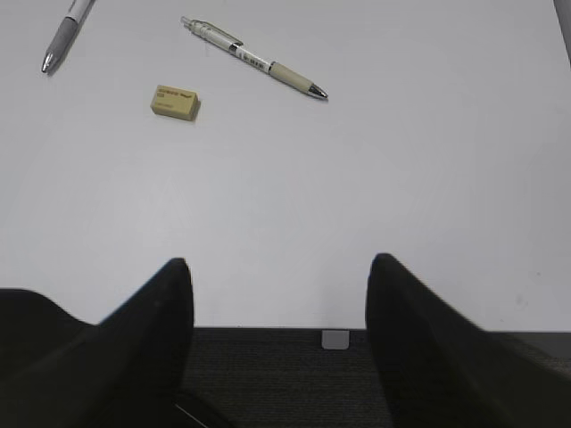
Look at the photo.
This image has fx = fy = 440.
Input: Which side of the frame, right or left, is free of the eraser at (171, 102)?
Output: Right.
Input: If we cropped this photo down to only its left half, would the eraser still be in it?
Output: Yes.
